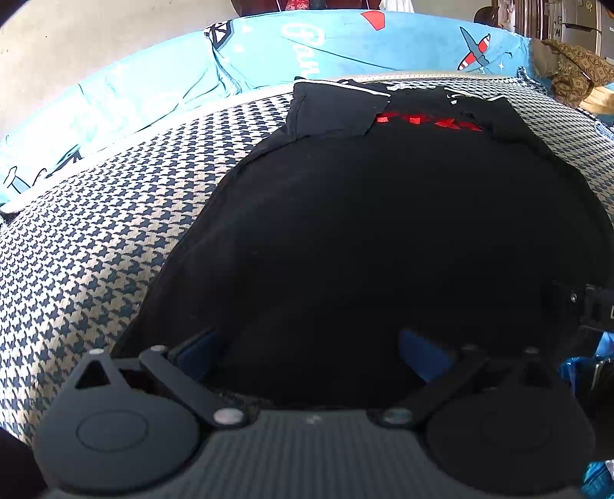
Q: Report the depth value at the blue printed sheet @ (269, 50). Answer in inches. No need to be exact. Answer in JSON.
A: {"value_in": 17}
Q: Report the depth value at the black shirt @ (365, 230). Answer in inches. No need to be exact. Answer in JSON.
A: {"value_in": 8}
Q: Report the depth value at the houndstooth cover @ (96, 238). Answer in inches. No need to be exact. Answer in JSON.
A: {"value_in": 10}
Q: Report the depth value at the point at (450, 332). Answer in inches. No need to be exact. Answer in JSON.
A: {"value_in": 5}
